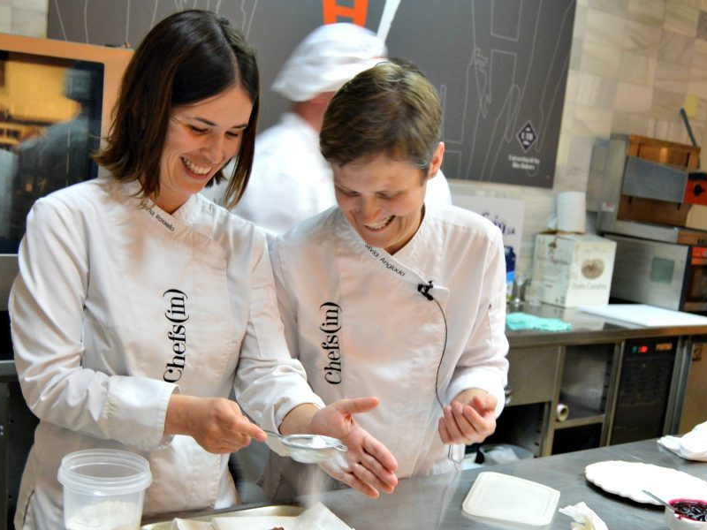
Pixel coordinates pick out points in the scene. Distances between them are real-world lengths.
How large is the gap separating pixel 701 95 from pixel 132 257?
4.63 meters

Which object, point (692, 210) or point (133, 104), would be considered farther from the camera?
point (692, 210)

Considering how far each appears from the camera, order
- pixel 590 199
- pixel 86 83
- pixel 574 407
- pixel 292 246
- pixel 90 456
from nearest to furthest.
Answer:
pixel 90 456 < pixel 292 246 < pixel 86 83 < pixel 574 407 < pixel 590 199

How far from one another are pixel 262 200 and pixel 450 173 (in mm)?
1839

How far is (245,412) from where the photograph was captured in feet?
5.39

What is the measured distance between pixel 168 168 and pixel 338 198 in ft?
1.19

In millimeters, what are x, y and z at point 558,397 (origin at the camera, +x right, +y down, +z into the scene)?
(948, 615, 3542)

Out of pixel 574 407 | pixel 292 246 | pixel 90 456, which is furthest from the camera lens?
pixel 574 407

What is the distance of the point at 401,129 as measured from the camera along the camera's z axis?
4.85ft

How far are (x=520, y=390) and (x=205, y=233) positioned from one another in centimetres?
218

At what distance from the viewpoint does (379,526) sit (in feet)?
4.77

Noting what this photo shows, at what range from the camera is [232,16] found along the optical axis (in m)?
3.06

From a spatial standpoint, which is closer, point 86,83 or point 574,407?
point 86,83

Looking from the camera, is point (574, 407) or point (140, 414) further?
point (574, 407)

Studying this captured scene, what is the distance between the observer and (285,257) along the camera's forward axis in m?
1.69

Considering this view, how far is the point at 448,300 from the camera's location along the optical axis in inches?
68.3

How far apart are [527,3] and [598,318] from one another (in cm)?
168

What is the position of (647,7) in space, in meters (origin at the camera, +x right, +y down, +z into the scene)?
(1.74, -1.52, 4.55)

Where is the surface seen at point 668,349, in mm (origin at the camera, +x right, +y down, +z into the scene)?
(1582, 425, 3873)

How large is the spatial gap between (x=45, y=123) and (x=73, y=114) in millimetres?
86

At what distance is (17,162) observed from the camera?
2083 mm

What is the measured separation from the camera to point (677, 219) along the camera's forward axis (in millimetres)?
4766

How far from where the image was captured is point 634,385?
12.4 feet
